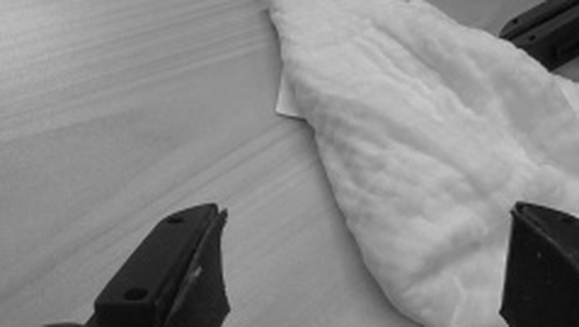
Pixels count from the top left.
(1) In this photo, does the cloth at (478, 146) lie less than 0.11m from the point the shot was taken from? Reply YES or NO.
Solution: NO
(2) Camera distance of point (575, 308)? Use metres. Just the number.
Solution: 0.075
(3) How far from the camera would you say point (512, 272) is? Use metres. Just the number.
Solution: 0.095
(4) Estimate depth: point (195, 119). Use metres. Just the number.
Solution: 0.186
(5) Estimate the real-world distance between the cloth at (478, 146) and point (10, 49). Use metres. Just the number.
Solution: 0.162
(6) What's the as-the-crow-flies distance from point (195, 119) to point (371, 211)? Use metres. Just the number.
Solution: 0.070
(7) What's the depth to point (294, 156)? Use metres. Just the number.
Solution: 0.187
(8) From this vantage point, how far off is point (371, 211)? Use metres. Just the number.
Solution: 0.164
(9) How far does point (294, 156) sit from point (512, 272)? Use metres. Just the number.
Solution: 0.103
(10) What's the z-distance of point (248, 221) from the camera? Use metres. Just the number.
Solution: 0.164
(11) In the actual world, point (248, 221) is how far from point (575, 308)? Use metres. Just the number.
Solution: 0.105
